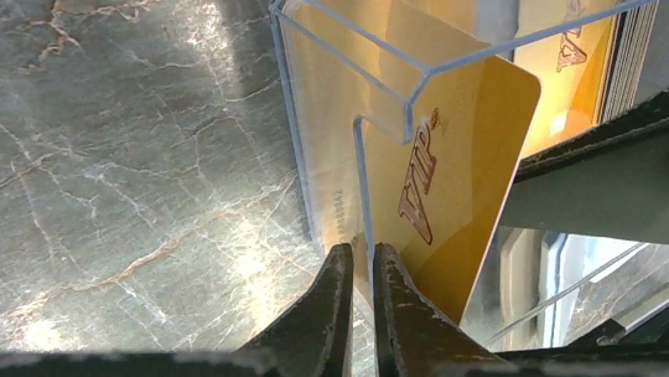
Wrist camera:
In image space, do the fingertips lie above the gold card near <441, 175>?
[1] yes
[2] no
2

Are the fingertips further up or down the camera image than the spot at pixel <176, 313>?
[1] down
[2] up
2

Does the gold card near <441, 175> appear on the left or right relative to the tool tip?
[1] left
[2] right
2

